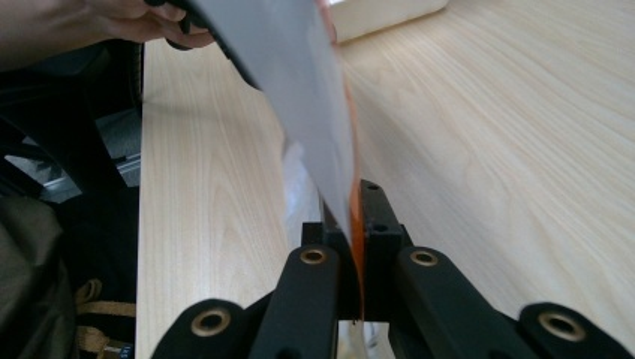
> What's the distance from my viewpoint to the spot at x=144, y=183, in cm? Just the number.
28.7
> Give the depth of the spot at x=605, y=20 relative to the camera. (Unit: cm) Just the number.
30.9
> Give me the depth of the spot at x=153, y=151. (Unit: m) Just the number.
0.313
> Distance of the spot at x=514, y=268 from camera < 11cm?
nope
